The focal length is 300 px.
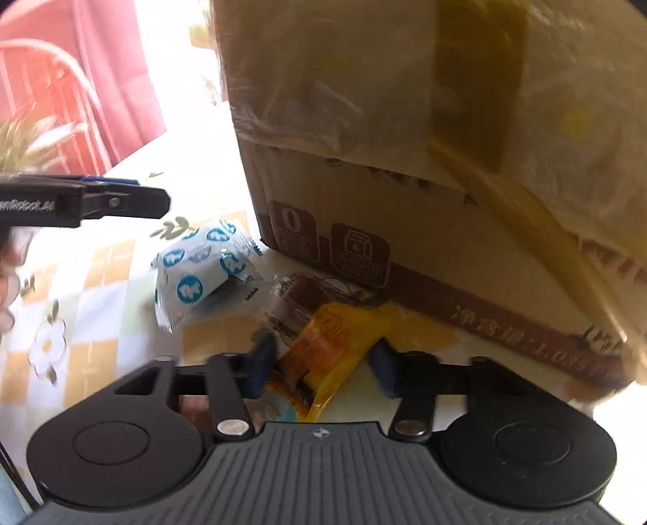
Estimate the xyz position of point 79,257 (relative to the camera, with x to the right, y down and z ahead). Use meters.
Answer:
(-0.249, -0.012, 0.237)

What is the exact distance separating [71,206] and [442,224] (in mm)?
167

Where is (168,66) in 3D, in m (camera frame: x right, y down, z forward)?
(-0.265, -0.350, 0.383)

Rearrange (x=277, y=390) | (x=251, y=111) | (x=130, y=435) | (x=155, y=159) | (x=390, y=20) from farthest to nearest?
(x=155, y=159) > (x=251, y=111) > (x=277, y=390) > (x=390, y=20) > (x=130, y=435)

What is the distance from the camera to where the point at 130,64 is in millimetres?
322

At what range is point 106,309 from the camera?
0.20m

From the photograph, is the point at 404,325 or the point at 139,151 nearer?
the point at 404,325

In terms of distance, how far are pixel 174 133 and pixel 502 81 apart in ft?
1.55

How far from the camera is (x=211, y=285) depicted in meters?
0.17

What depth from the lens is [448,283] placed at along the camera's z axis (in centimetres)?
14.6

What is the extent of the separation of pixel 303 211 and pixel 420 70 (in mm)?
103

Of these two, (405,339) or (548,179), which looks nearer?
(548,179)

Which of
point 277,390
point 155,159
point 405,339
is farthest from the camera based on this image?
point 155,159

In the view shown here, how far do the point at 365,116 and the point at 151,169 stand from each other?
0.33 meters

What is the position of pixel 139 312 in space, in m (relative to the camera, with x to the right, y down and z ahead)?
(-0.134, 0.032, 0.192)

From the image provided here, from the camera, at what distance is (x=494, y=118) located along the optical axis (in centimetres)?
7.7

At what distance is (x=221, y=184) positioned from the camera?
289 millimetres

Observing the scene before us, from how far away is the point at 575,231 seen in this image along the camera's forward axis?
8.2cm

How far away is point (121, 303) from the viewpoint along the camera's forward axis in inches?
7.78

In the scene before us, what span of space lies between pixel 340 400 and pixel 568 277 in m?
0.13

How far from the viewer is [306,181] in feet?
0.49

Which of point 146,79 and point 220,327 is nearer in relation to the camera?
point 220,327

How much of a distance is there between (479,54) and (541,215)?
0.199 ft
